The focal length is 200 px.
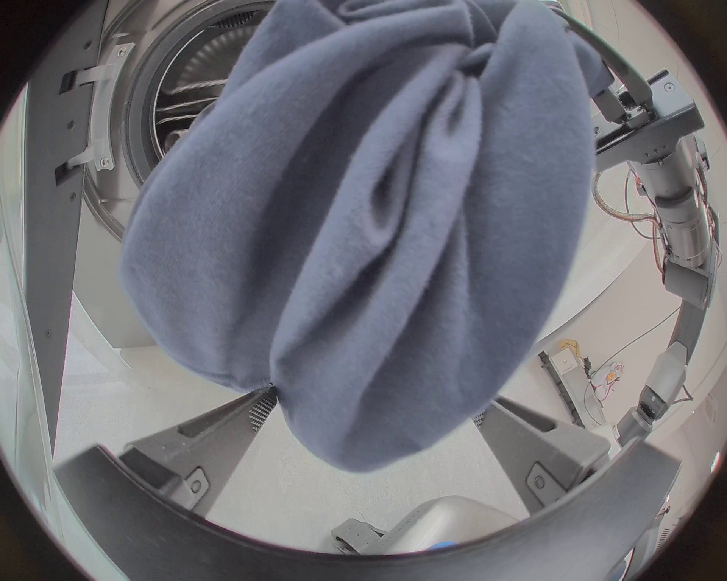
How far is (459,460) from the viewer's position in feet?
1.665

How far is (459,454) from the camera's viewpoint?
1.723ft

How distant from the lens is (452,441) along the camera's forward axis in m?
0.552

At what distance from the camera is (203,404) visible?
0.993ft

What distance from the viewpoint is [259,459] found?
294mm

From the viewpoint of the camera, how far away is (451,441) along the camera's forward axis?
551 millimetres

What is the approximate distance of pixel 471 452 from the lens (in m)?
0.550

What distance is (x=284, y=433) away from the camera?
35.8 cm

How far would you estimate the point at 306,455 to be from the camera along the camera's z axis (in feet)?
1.140
